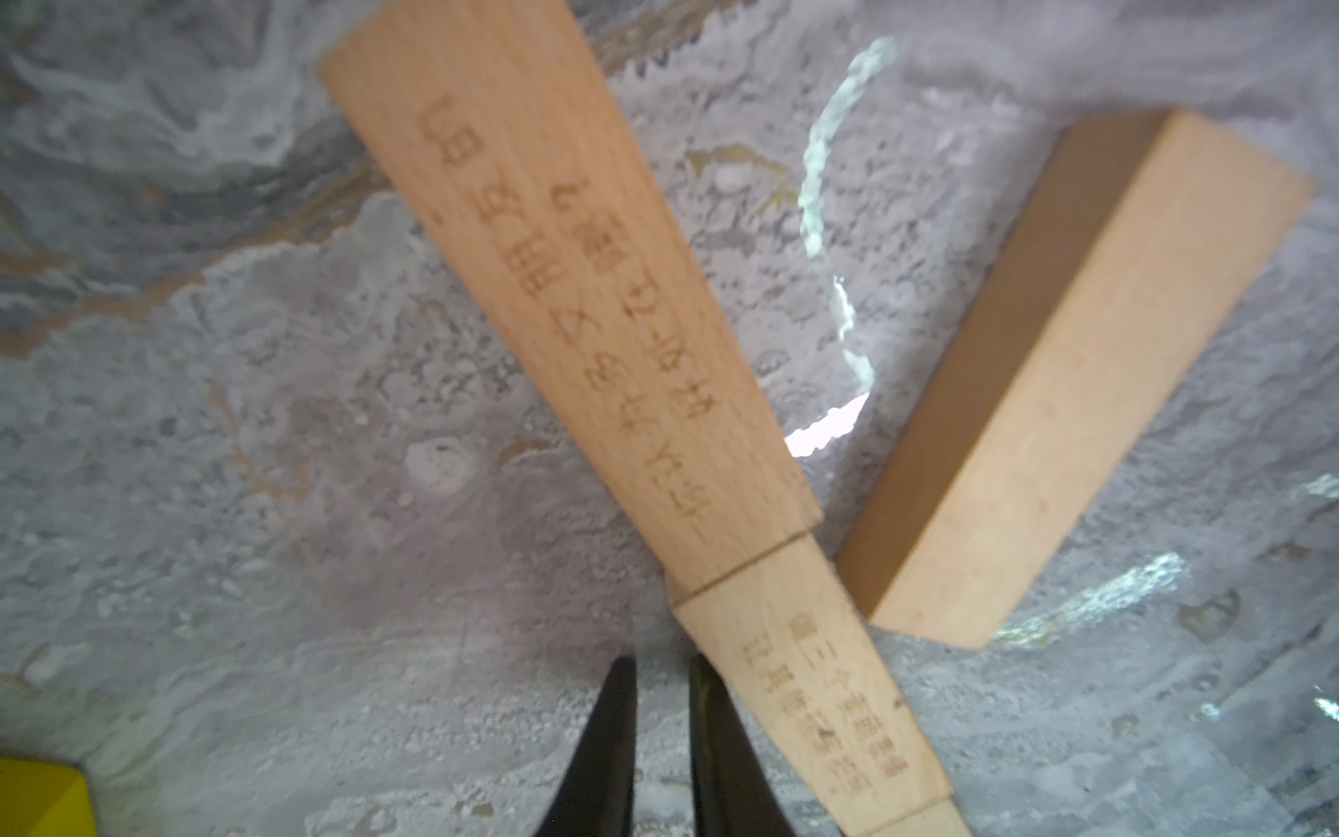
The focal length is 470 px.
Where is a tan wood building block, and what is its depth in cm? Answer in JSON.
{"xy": [1160, 213], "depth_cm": 5.8}
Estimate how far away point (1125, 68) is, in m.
0.064
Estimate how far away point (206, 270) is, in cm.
6.4
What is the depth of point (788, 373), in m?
0.076
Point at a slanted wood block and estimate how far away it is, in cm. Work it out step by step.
Position in the image: (774, 623)
Edges: (763, 727), (881, 661)
Apparent span = sqrt((881 - 763)^2 + (727 - 661)^2) = 135 px
Physical span: about 2.4 cm
Distance from the camera = focal length * physical span / apparent span = 470 * 2.4 / 135 = 8.4 cm
